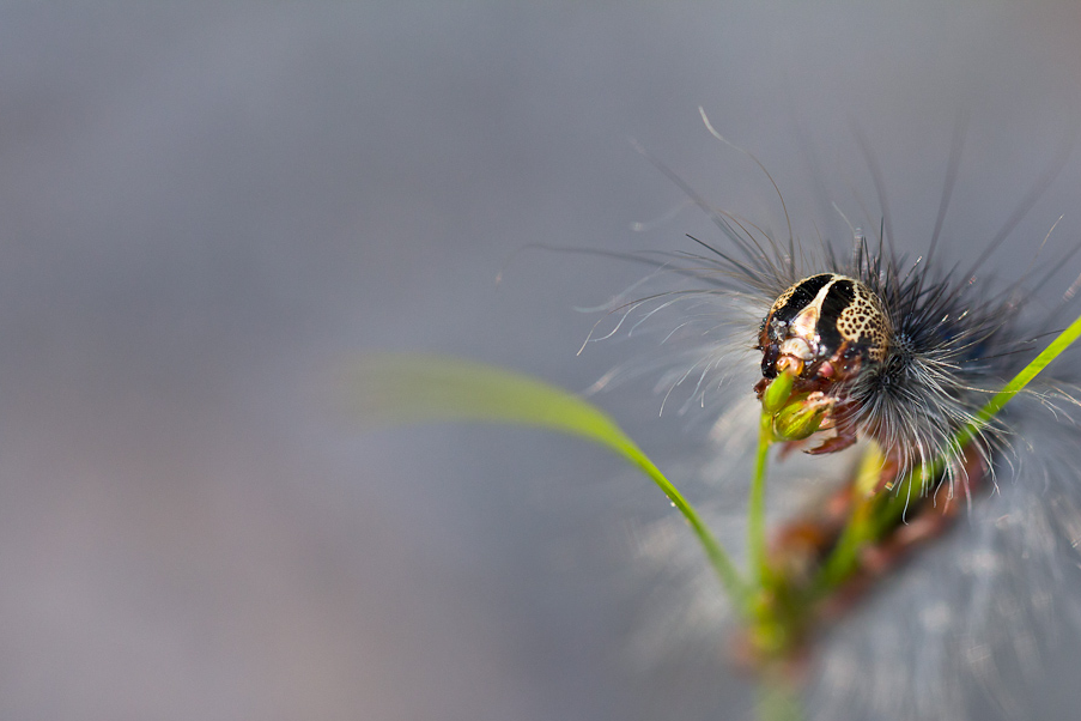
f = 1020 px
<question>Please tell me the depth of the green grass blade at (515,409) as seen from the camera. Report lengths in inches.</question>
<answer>1.0 in</answer>
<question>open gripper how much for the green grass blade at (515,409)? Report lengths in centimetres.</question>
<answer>0.1 cm</answer>
